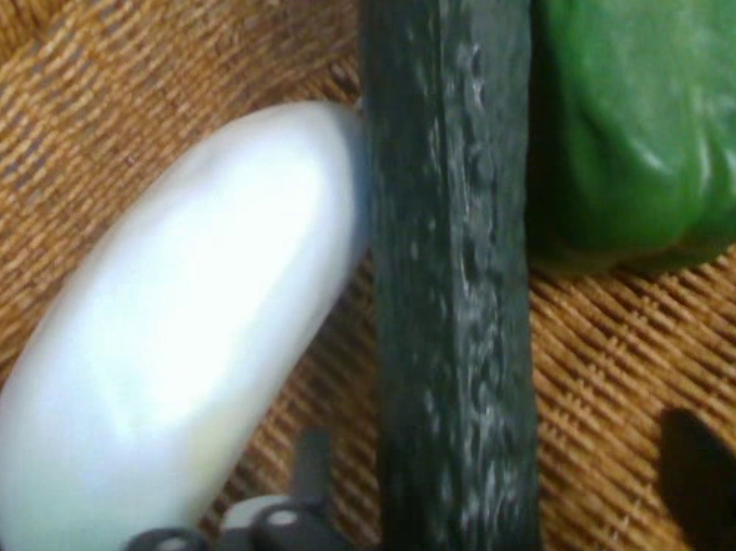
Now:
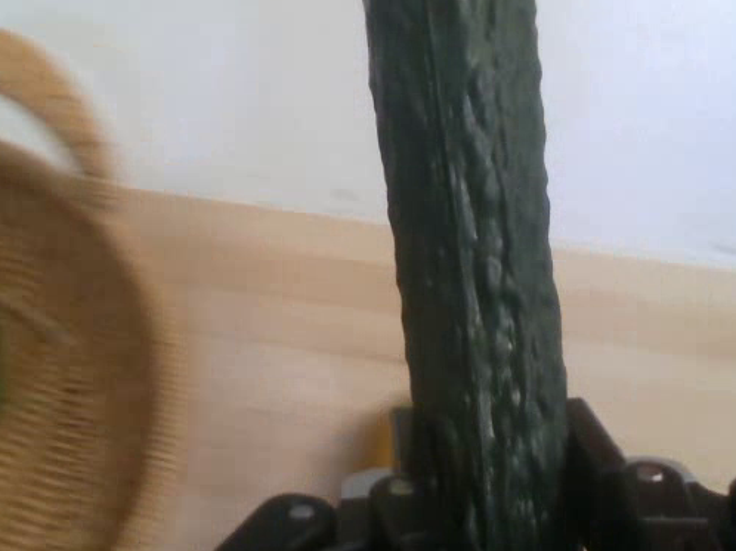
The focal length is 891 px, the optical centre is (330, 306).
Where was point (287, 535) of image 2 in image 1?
on the gripper
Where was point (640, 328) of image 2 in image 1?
out of view
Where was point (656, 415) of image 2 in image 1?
out of view
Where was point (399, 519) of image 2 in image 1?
on the gripper
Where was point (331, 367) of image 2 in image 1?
out of view
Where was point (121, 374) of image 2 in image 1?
out of view
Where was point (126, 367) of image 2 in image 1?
out of view
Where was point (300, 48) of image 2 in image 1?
out of view
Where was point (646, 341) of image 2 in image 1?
out of view
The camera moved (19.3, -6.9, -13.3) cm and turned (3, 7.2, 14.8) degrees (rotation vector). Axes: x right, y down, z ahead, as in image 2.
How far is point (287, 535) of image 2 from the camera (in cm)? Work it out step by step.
Match in image 1: it moves with the camera, so can't triangulate
Depth ≈ 12.6 cm
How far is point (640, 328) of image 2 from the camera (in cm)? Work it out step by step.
Match in image 1: out of view, so can't triangulate
Depth ≈ 41.1 cm
